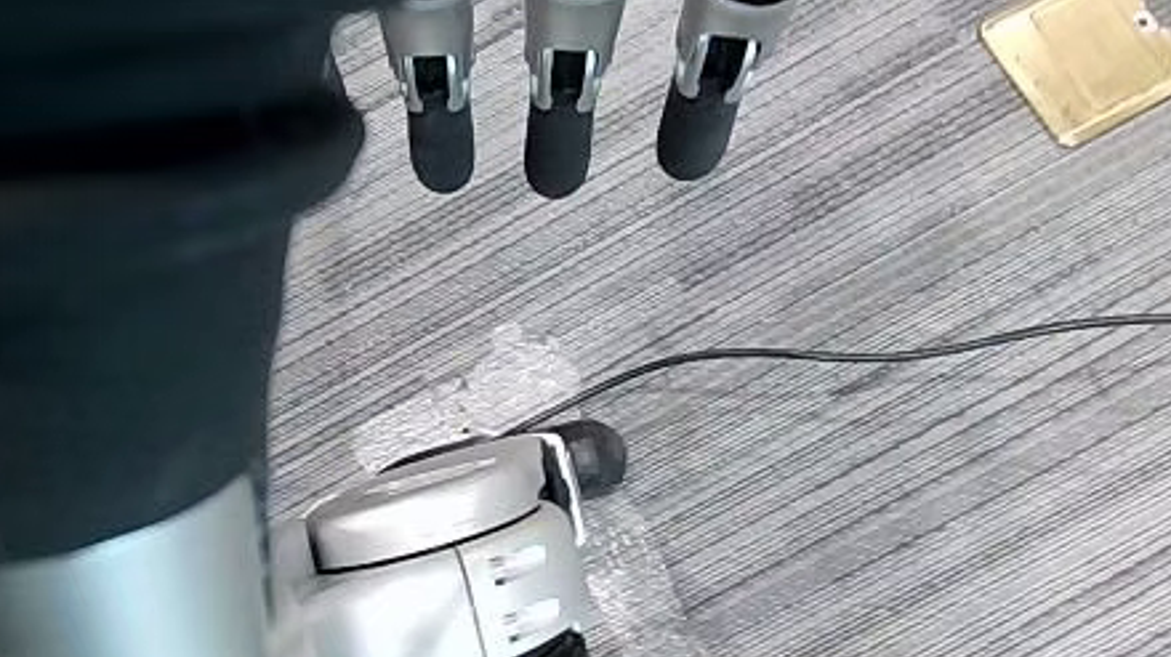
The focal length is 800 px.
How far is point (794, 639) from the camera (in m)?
0.61
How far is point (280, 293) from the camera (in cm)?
9.2
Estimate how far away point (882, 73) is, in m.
0.67
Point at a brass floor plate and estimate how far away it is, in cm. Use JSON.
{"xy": [1084, 49], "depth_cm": 65.3}
